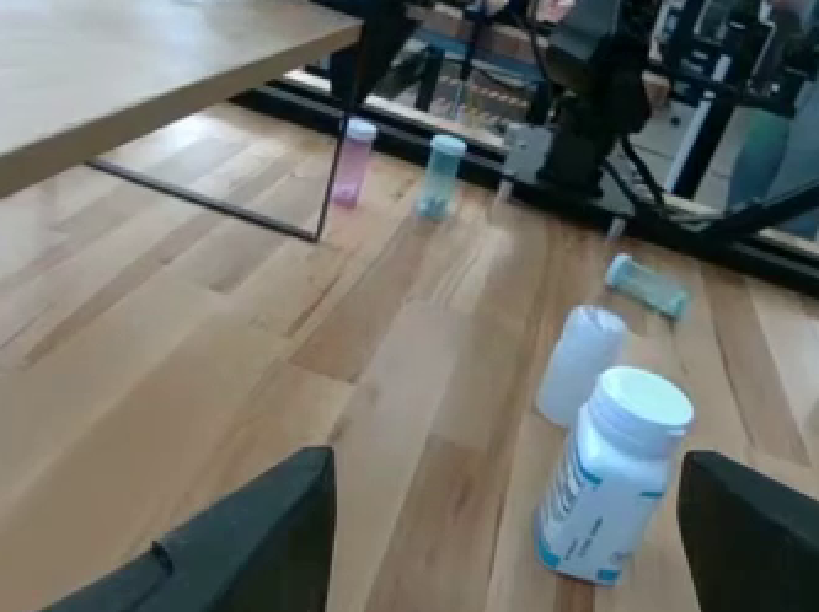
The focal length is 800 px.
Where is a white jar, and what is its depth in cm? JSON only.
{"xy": [633, 419], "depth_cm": 30.1}
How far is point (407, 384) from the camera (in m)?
0.426
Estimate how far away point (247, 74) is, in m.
0.316
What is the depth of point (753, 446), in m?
0.473
